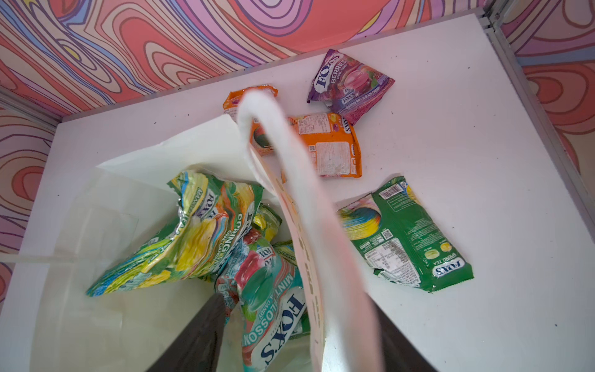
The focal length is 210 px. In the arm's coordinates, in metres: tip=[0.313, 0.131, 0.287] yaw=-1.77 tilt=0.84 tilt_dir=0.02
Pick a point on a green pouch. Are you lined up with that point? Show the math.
Green pouch: pixel (395, 235)
Going straight down, the gripper lands at: (322, 276)
Offset right in the image ≈ 0.113 m
Offset up in the image ≈ 0.053 m
Image right, in the arm's axes = (cos(yaw), sin(yaw)) = (cos(-1.77), sin(-1.77)) = (-0.198, -0.980)
Image up, in the arm's axes = (-sin(yaw), cos(yaw)) = (0.980, -0.198)
Move = offset right · image right + offset up · image up = 0.113 · (-0.198, -0.980) + 0.053 · (0.980, -0.198) = (0.030, -0.121) m
Goal = tip + move = (0.313, 0.131) + (0.030, -0.121) = (0.343, 0.010) m
Length of the move = √(0.030² + (-0.121)²) = 0.125 m
Lined up (within 0.02 m)? 0.125 ≥ 0.02, so no
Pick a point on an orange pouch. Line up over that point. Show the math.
Orange pouch: pixel (325, 130)
Going straight down, the gripper lands at: (322, 276)
Offset right in the image ≈ 0.023 m
Offset up in the image ≈ 0.236 m
Image right, in the arm's axes = (cos(yaw), sin(yaw)) = (cos(-1.77), sin(-1.77)) = (-0.198, -0.980)
Image up, in the arm's axes = (-sin(yaw), cos(yaw)) = (0.980, -0.198)
Move = offset right · image right + offset up · image up = 0.023 · (-0.198, -0.980) + 0.236 · (0.980, -0.198) = (0.227, -0.069) m
Goal = tip + move = (0.313, 0.131) + (0.227, -0.069) = (0.540, 0.062) m
Length of the move = √(0.227² + (-0.069)²) = 0.237 m
Already lined up (within 0.02 m)? 0.237 ≥ 0.02, so no
